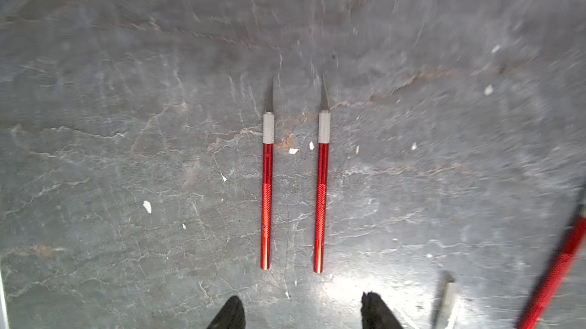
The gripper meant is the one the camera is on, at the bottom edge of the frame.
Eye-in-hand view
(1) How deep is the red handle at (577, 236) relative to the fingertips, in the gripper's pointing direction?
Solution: Approximately 2.9 inches
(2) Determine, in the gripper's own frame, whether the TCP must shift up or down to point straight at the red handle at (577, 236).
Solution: Down
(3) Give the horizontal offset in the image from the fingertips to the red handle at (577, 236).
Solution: Right by 7.4 inches
